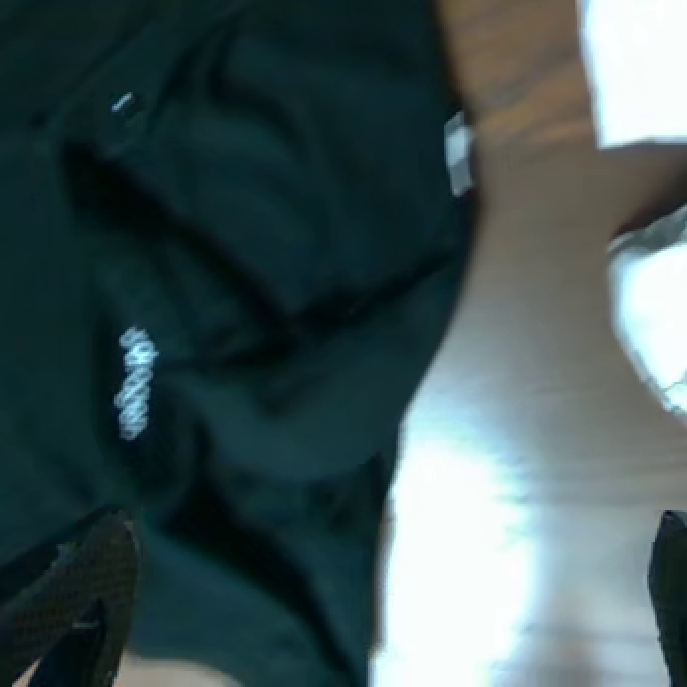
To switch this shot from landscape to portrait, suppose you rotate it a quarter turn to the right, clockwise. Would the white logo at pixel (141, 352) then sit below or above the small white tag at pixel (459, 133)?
Above.
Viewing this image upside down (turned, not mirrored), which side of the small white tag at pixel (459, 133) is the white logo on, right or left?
Right.
